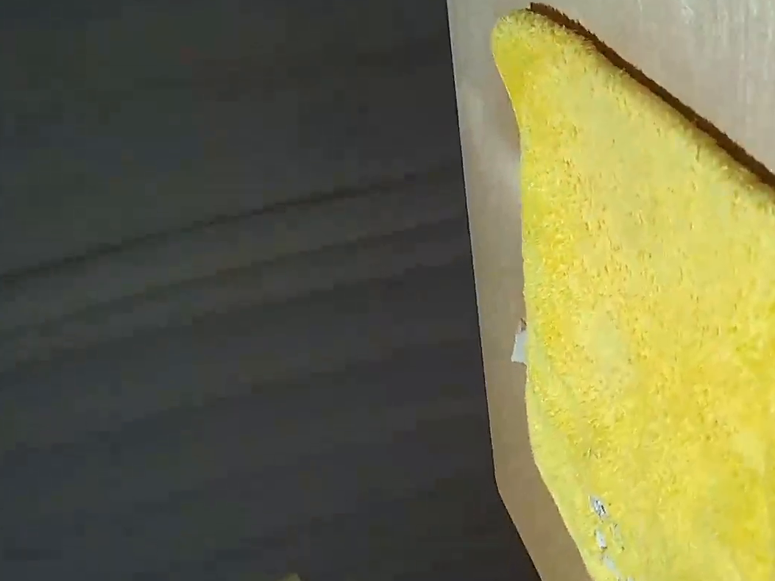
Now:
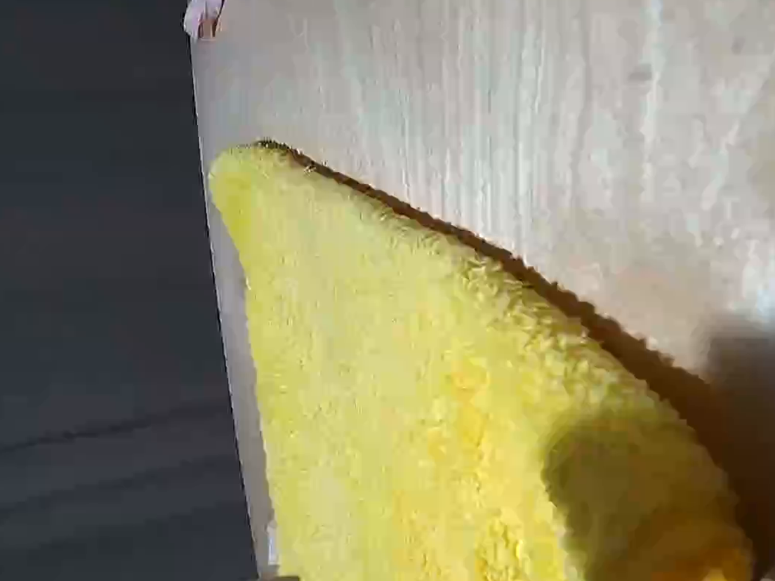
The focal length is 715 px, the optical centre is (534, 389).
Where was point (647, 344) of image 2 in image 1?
out of view
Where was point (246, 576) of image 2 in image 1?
[434, 333]
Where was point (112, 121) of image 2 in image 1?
out of view
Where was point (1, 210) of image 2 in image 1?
out of view
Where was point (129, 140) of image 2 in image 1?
out of view
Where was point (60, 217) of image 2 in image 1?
out of view
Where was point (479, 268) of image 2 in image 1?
out of view
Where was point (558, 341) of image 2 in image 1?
out of view
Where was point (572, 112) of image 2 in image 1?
out of view
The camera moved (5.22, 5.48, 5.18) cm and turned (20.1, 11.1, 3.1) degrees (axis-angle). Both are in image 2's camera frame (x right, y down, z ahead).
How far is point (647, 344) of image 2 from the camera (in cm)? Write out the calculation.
In image 1: out of view, so can't triangulate
Estimated depth ≈ 12.4 cm
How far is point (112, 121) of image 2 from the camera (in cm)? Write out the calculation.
In image 1: out of view, so can't triangulate
Estimated depth ≈ 83.9 cm
